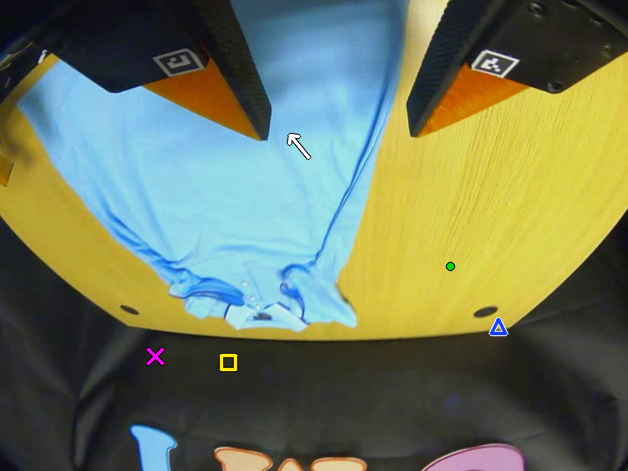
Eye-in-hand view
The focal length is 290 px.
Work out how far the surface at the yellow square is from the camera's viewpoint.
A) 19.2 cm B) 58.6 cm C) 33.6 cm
B)
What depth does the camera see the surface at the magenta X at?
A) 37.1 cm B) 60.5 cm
B)
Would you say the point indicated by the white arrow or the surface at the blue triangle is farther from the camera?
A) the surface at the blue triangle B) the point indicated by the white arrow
A)
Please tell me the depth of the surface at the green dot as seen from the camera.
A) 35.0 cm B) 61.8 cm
A)
